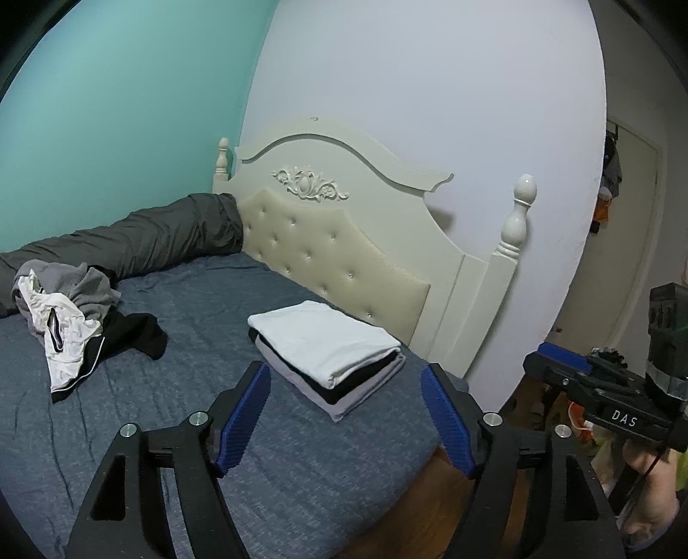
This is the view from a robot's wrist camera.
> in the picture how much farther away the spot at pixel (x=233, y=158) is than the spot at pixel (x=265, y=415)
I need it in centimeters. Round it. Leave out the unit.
71
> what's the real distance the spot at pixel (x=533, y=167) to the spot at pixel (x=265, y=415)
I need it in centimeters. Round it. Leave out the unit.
85
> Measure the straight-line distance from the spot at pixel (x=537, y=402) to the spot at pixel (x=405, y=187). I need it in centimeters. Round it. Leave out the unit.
130
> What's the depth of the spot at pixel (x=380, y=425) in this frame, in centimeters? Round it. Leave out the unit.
50
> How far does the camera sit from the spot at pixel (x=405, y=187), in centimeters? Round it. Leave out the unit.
64
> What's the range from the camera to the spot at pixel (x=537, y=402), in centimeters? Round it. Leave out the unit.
104
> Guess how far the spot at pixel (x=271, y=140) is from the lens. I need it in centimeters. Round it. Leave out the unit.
87
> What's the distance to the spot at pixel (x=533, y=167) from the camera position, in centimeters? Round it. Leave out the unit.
48
